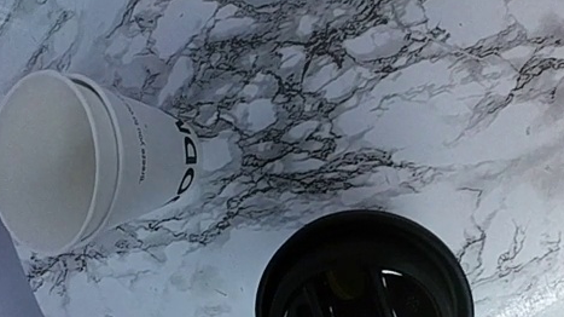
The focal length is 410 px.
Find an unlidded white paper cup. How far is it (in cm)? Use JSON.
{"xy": [83, 165], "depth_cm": 16.6}
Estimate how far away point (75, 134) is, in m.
0.16
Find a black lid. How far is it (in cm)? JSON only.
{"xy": [364, 310], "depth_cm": 14.4}
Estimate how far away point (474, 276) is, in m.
0.26
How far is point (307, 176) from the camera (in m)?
0.27
